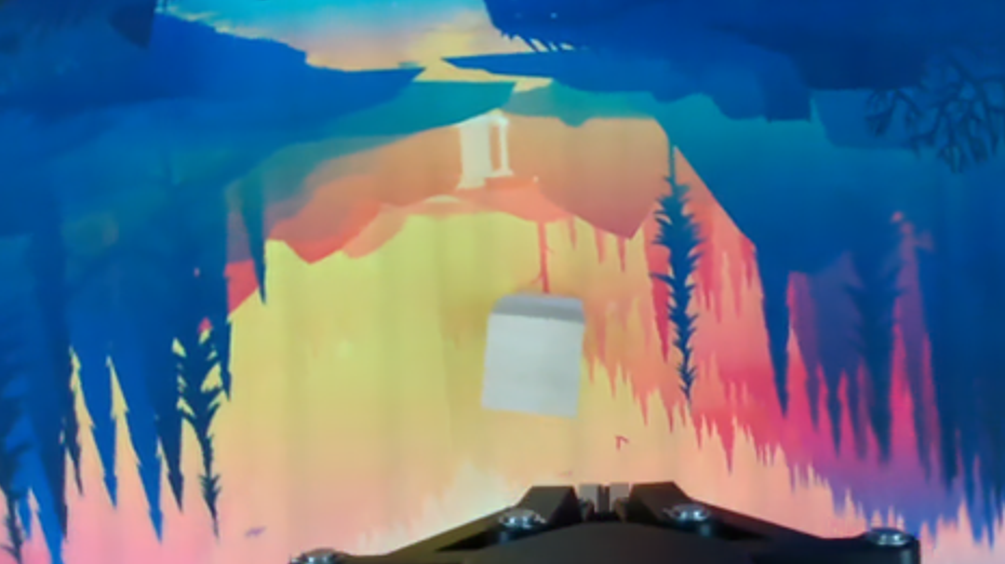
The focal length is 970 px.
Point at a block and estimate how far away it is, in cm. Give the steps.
Position in the image: (532, 370)
Edge pixels: (488, 348), (582, 359)
Size in the image = √((582 - 488)² + (359 - 348)²) = 95 px
True size ≈ 3.0 cm
Depth = focal length × true size / size in the image = 970 × 3.0 / 95 = 30.6 cm
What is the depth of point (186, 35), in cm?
40.5
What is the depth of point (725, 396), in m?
0.43
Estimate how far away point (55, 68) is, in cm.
40.4
